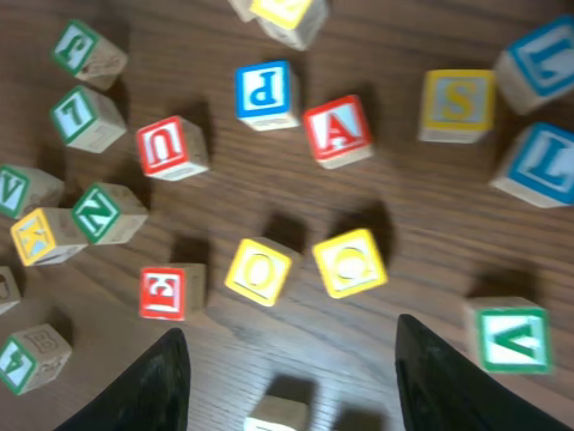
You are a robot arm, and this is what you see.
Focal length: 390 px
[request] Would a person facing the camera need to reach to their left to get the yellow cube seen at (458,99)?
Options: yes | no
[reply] yes
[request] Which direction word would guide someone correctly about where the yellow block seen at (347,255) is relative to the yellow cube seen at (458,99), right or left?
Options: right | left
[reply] left
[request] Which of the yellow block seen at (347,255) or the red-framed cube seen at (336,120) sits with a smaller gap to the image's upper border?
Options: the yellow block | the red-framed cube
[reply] the red-framed cube
